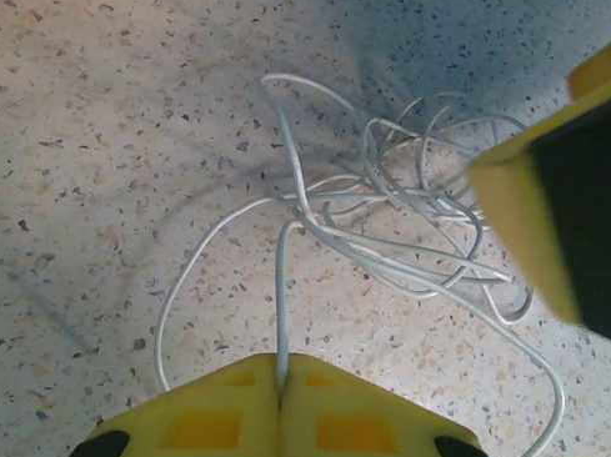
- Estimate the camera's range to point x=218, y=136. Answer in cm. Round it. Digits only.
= 16
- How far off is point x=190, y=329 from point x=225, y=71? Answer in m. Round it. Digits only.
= 0.09
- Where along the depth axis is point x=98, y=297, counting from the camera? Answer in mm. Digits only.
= 139
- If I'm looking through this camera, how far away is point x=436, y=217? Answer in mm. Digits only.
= 183
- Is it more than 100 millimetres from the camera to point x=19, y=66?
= yes
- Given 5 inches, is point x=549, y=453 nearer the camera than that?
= no
